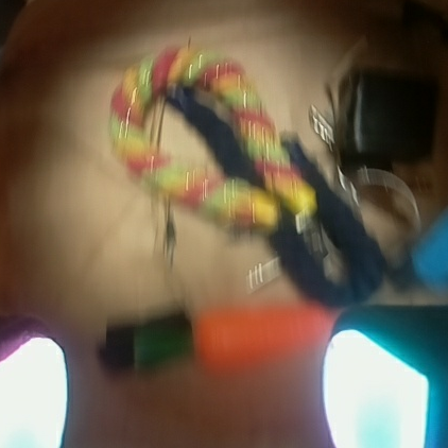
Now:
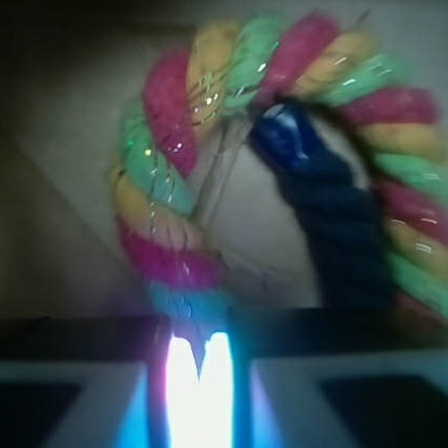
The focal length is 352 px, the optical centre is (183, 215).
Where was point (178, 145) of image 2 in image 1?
[128, 114]
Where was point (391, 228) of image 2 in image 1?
[232, 126]
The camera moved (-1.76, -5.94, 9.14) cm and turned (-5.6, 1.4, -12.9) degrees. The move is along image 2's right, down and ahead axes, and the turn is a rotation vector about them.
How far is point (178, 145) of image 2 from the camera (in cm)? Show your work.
In image 1: (128, 114)
Lens distortion: small
Corrected for the turn = (128, 114) rotated by (5.6, -1.4, 12.9) degrees = (146, 64)
Shift in y = 64 - 145 = -81 px
Pixels from centre = 64 - 215 = -151 px
Depth = (focal length * move down - pixels from centre * move ahead) / shift = (352 * (-5.94) - (-151) * 9.14) / (-81) = (-2090.88 - (-1380.14)) / (-81) = -710.74 / (-81) = 8.8 cm
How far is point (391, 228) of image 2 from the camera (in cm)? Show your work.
In image 1: (232, 126)
Lens distortion: too large to triangulate
Estimated depth: about 8.2 cm
